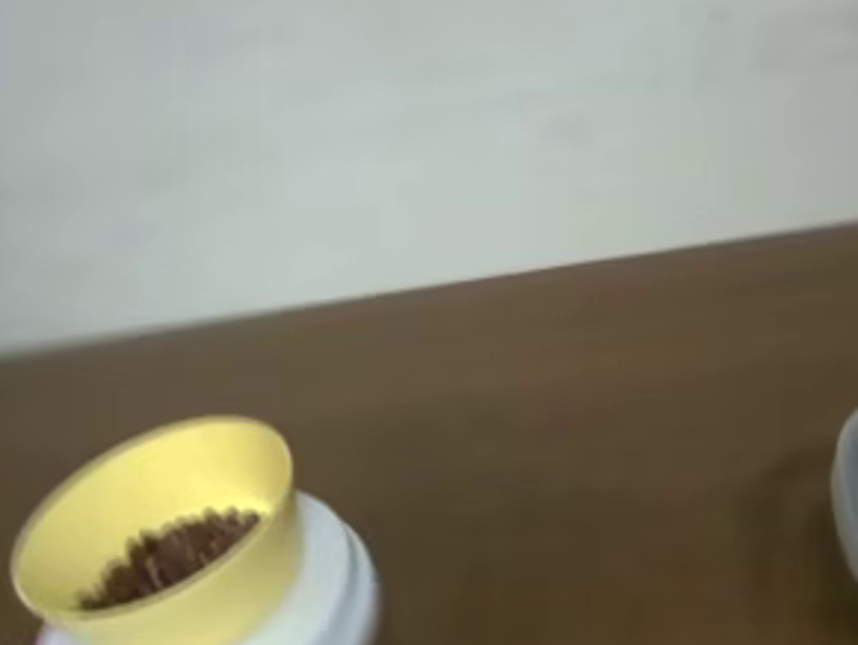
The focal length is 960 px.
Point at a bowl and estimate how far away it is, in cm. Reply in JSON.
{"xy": [211, 463], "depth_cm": 45.0}
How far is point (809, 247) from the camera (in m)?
0.625
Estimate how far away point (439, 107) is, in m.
0.637
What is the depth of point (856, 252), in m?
0.603
